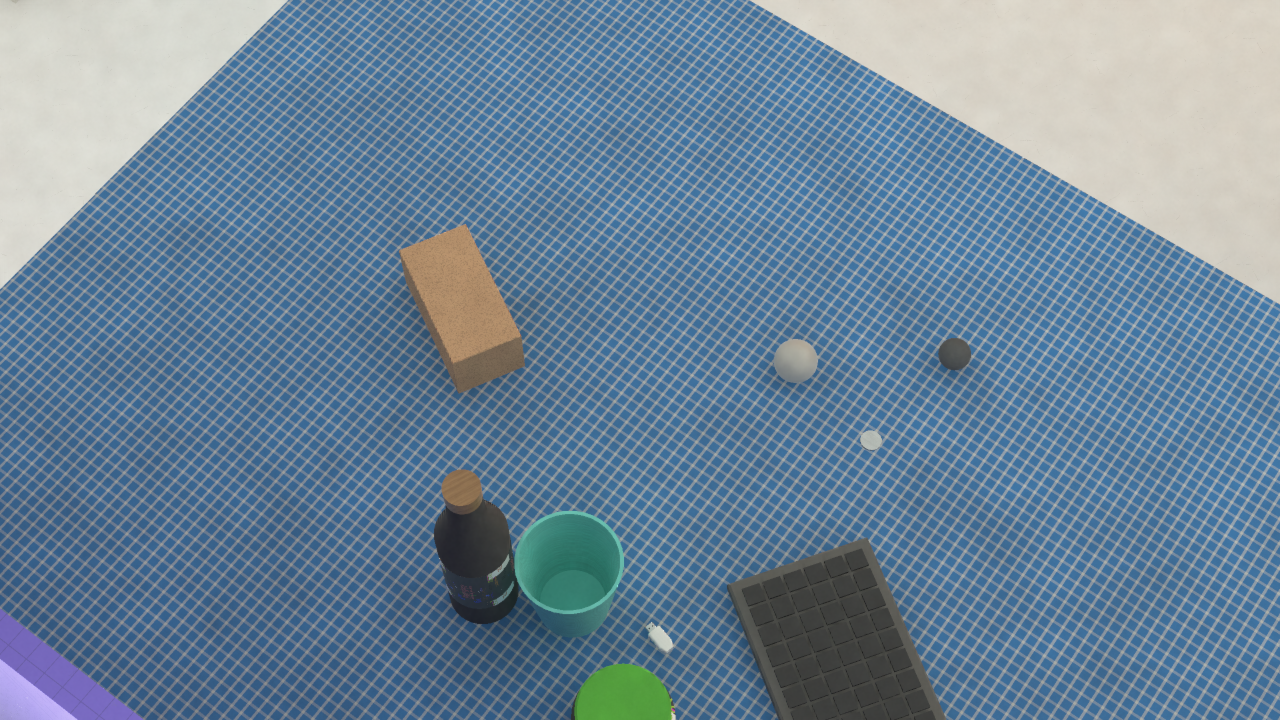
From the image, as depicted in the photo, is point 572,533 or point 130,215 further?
point 130,215

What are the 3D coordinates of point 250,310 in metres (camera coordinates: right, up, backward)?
(-0.362, 0.046, -1.760)

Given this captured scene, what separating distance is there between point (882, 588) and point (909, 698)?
0.099m

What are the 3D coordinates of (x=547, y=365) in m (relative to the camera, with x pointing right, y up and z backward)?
(-0.085, -0.005, -1.734)

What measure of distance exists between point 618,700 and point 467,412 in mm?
343

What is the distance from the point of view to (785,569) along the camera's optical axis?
1631 millimetres

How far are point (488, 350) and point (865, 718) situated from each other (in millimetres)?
456

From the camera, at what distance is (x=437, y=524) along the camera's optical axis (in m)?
1.506

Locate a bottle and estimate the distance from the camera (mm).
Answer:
(475, 551), 1487 mm

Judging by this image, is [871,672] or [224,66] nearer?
[871,672]

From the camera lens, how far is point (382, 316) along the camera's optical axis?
1.757m

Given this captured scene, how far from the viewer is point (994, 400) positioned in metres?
1.718

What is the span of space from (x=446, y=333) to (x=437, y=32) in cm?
37.9

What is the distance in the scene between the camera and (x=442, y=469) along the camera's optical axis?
168.8 cm

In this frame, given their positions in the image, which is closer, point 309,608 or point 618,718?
point 618,718

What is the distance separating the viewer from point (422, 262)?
1.712 metres

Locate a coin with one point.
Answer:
(870,440)

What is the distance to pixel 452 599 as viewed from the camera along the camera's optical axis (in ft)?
5.258

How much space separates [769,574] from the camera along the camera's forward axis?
1.629 meters
